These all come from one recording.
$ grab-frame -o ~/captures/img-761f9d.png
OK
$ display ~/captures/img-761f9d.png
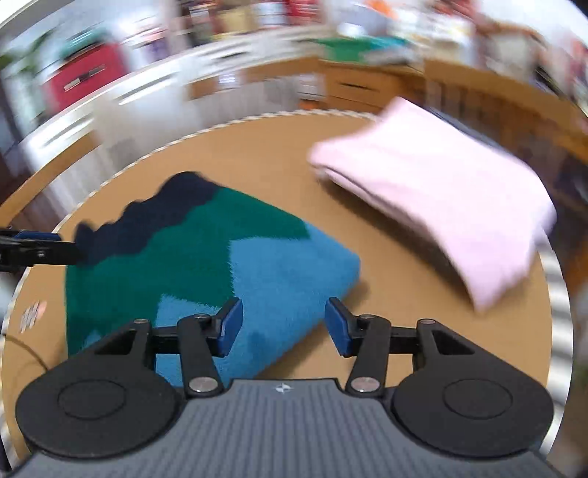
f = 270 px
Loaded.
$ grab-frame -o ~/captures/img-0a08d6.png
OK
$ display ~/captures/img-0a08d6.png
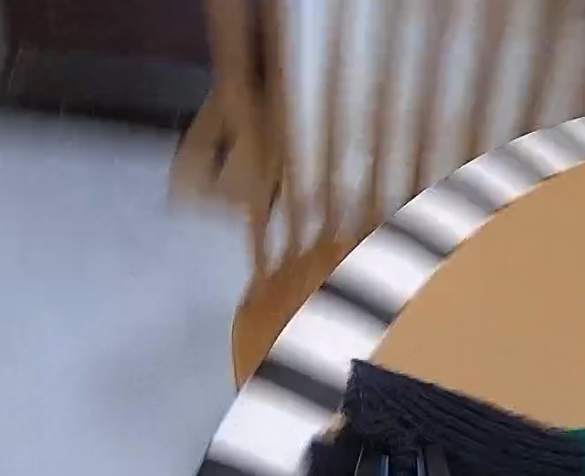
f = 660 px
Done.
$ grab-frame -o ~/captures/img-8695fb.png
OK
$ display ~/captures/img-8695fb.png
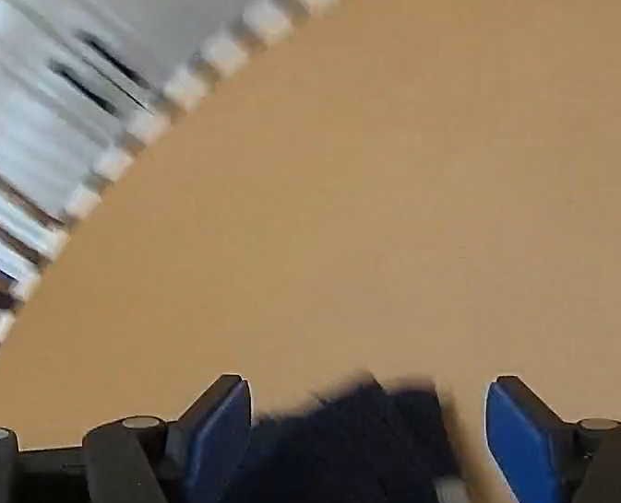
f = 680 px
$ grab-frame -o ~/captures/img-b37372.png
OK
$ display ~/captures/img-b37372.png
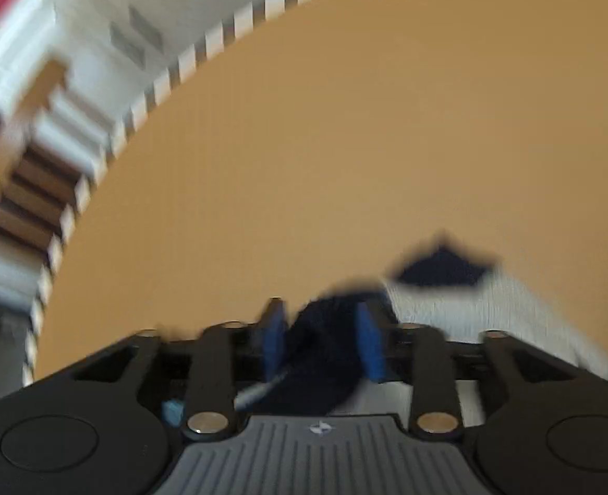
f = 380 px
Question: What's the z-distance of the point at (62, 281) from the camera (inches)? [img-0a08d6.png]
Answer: approximately 47.8 inches

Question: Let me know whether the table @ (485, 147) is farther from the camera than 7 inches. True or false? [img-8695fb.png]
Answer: true

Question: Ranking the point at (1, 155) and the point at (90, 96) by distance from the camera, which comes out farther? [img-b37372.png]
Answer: the point at (90, 96)

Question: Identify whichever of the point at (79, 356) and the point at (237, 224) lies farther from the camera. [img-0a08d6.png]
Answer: the point at (237, 224)

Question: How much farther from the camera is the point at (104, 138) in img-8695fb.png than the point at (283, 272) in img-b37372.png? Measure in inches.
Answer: 33.2 inches

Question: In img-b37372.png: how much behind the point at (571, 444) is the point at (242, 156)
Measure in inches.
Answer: approximately 10.9 inches

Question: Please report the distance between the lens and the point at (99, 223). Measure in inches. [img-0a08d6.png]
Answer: approximately 52.5 inches

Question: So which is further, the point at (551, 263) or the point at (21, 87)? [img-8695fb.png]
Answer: the point at (21, 87)

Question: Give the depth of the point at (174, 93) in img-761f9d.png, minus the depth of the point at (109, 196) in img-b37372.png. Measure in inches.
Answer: 24.5 inches

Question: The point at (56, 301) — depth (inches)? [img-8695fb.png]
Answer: approximately 18.1 inches

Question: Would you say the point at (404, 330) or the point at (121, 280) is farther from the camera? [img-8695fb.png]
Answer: the point at (121, 280)

